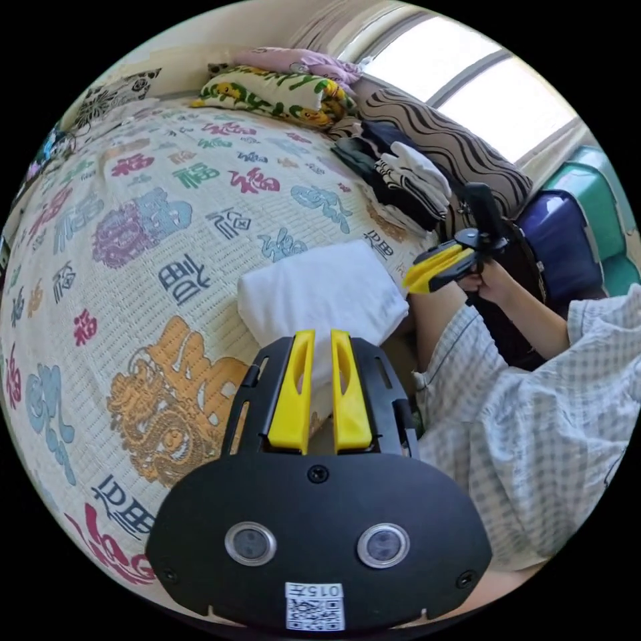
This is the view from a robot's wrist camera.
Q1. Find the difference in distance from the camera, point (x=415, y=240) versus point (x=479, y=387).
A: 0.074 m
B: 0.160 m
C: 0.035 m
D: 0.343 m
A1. D

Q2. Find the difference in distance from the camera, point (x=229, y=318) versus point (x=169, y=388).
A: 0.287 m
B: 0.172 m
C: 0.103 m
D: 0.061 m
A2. D

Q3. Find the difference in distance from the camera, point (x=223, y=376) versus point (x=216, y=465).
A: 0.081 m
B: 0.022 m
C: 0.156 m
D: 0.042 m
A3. C

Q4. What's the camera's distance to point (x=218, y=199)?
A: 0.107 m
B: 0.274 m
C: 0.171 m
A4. B

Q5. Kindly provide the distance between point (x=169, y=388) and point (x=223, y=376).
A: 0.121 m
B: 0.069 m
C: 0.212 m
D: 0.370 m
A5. B

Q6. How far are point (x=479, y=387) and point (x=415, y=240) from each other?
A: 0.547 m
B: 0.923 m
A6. A

